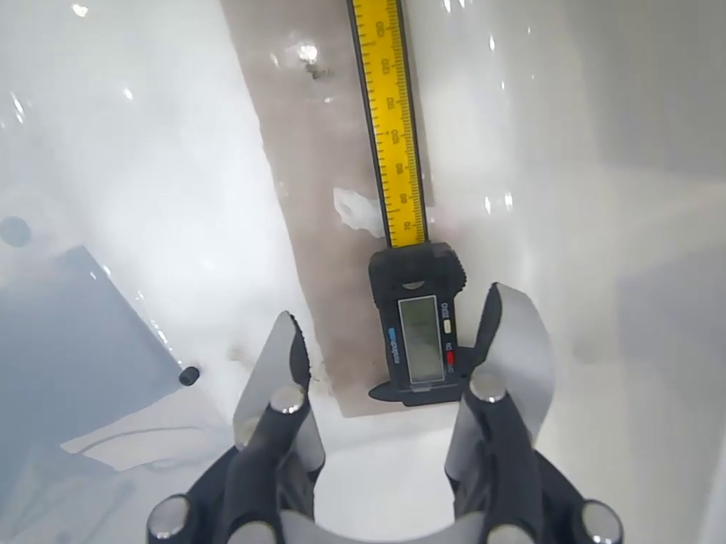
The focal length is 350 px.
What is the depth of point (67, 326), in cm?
15.7
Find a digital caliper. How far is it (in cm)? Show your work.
Pixel: (418, 333)
Opposite edges: (402, 20), (425, 403)
Size in the image = sqrt((425 - 402)^2 + (403 - 20)^2) = 384 px
Real size: about 13.0 cm
Depth = focal length * real size / size in the image = 350 * 13.0 / 384 = 11.8 cm
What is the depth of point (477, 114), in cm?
11.5
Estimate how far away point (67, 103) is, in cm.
11.6
